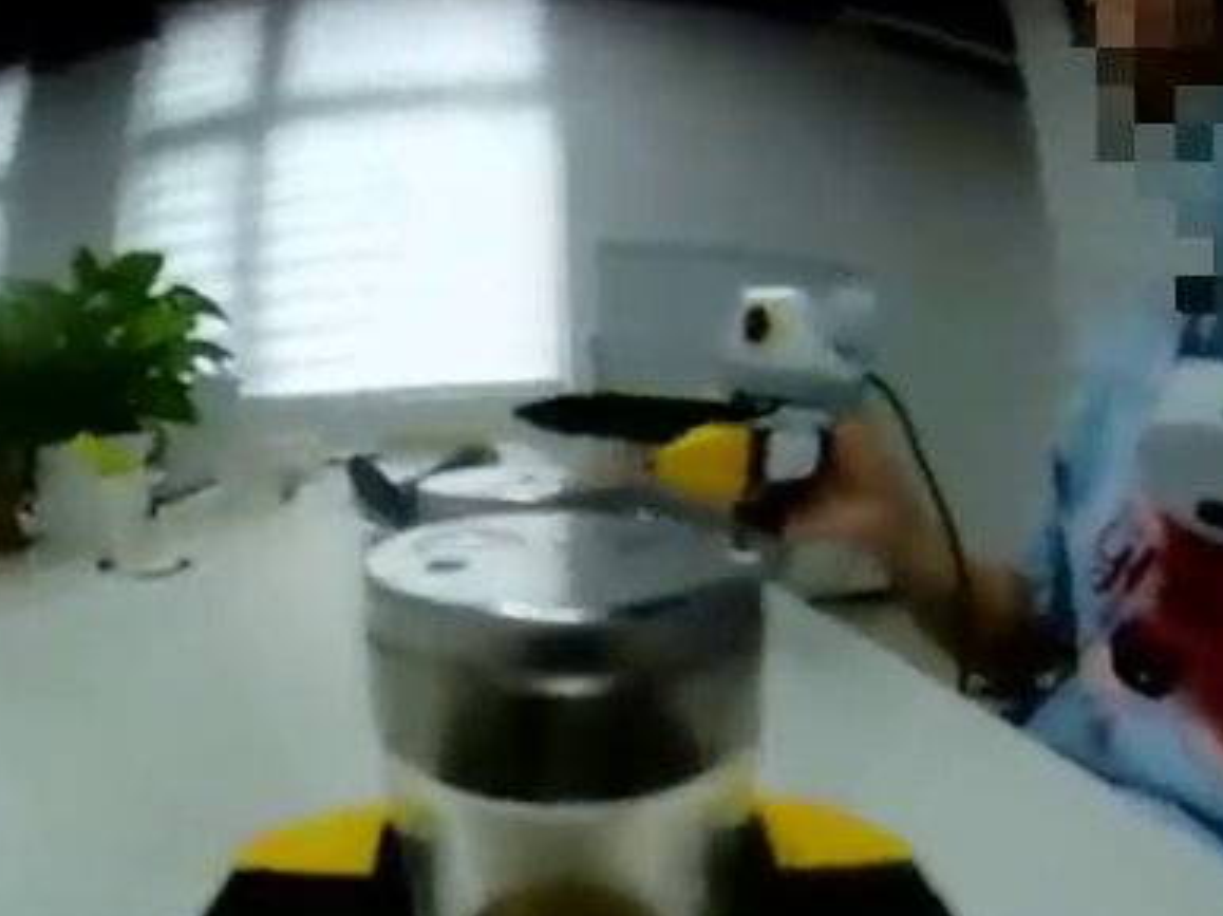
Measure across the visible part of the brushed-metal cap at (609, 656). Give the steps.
Physical size ~ 5.1 cm
Opposite edges: (372, 656), (758, 656)
Apparent size = 758 - 372 = 386 px
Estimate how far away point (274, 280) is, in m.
2.12
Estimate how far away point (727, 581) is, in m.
0.08
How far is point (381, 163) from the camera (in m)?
2.10
